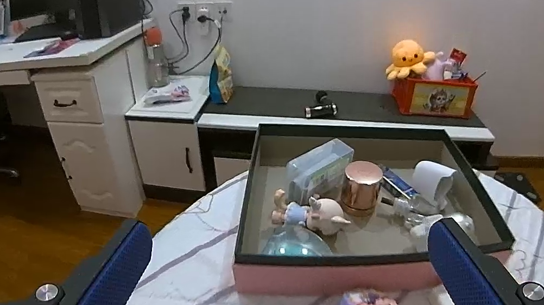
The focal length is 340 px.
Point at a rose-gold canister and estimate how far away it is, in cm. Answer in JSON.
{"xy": [359, 197], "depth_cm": 37.1}
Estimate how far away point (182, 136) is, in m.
1.225
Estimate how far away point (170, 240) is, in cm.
34.2
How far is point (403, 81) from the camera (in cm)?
130.2
